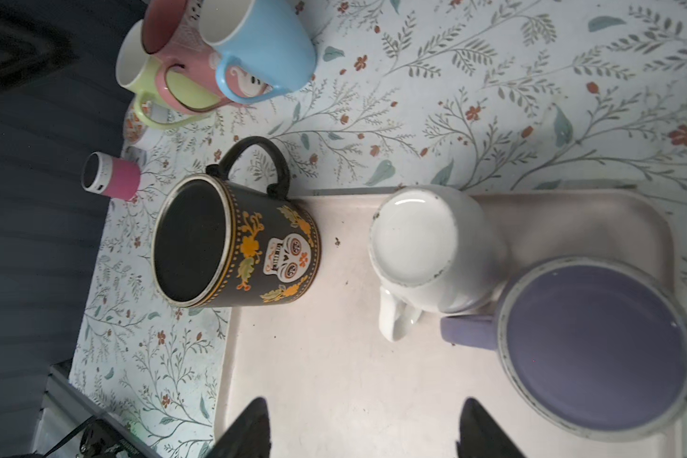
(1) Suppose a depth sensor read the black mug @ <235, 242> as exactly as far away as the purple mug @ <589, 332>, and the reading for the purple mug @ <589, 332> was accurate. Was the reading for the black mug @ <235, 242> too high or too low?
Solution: too low
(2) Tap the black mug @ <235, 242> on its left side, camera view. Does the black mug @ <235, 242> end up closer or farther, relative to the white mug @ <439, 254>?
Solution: closer
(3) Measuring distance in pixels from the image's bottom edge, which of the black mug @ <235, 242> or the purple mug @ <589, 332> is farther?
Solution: the black mug
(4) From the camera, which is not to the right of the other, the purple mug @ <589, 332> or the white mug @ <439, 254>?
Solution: the white mug
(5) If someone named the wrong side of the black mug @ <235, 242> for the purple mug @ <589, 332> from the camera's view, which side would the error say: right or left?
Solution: left
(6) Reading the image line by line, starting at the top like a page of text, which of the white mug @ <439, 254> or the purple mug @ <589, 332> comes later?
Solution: the purple mug
